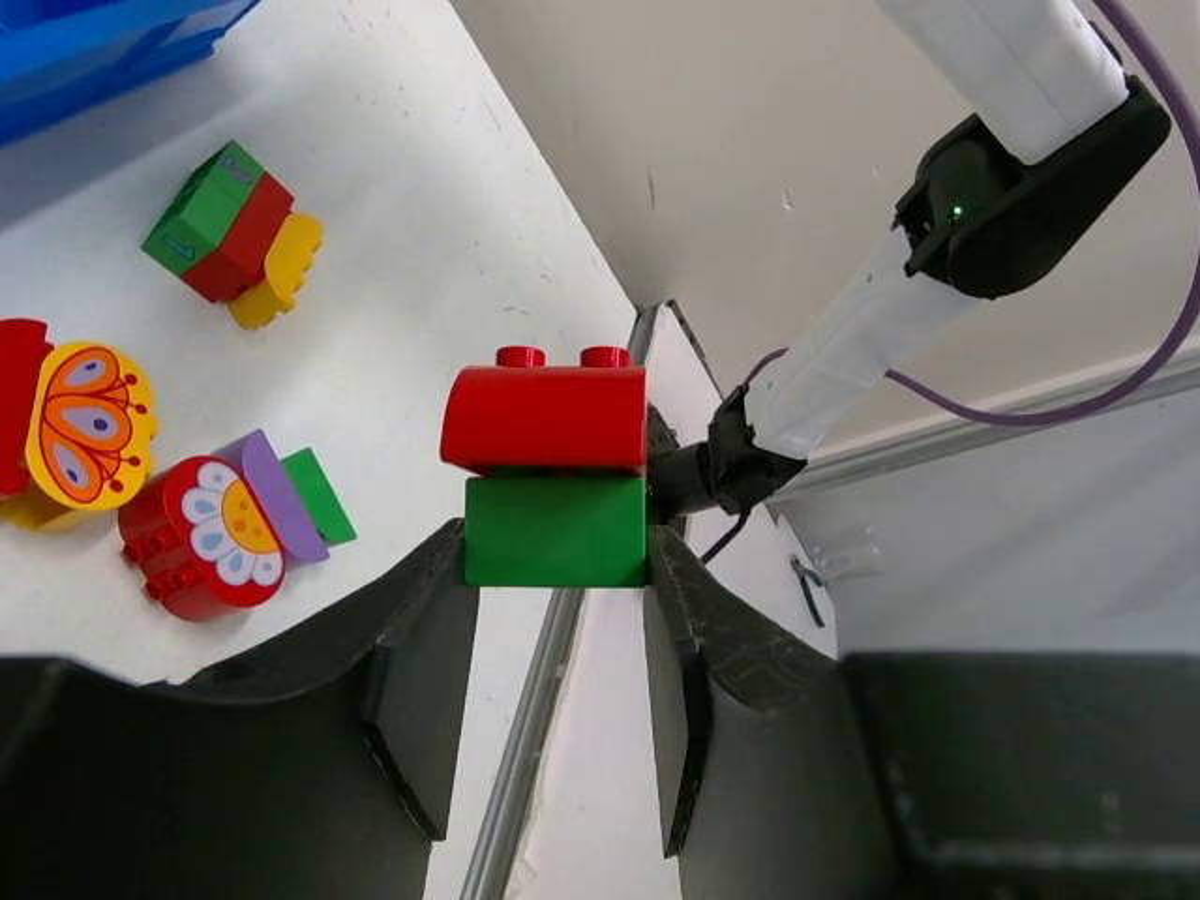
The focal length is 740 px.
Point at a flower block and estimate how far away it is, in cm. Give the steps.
Location: (214, 527)
Endpoints: (159, 475), (241, 607)
Size in pixels = √((241 - 159)² + (607 - 475)²) = 155 px
True size ≈ 5.8 cm
Depth = focal length · true size / size in pixels = 740 · 5.8 / 155 = 27.7 cm
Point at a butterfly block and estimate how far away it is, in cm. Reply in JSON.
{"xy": [66, 420], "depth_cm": 24.7}
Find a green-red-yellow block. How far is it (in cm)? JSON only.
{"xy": [229, 231], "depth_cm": 33.1}
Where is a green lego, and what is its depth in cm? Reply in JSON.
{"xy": [554, 486], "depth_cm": 12.9}
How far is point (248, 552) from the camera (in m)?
0.291
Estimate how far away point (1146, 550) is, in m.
1.069
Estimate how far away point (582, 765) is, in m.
0.483
